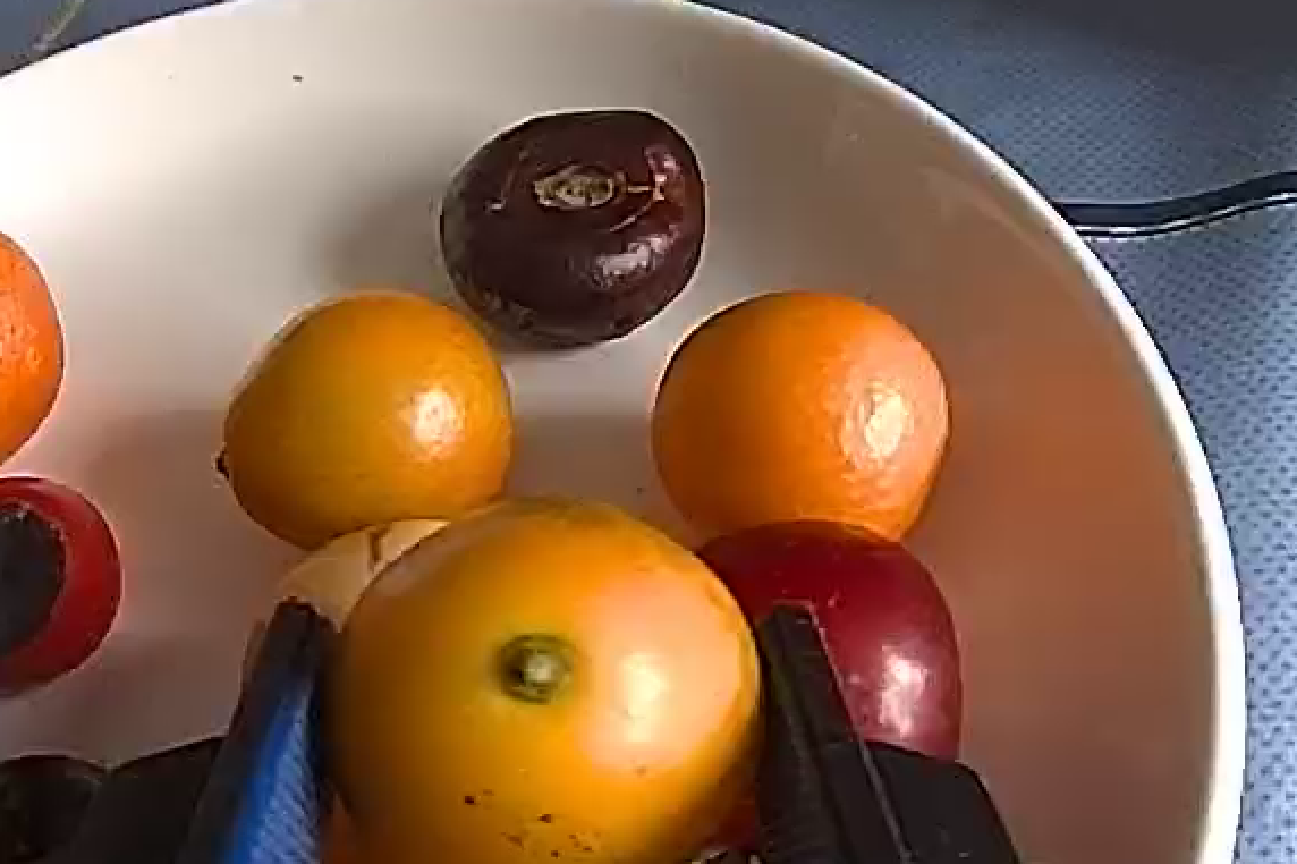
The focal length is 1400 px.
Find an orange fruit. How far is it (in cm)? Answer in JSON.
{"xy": [794, 409], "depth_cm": 16.1}
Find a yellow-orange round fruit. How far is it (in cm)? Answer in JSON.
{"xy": [543, 685], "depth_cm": 9.8}
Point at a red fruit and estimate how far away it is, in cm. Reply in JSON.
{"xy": [89, 563], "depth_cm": 18.2}
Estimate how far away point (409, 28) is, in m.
0.251
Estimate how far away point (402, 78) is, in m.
0.251
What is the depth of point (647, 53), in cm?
23.1
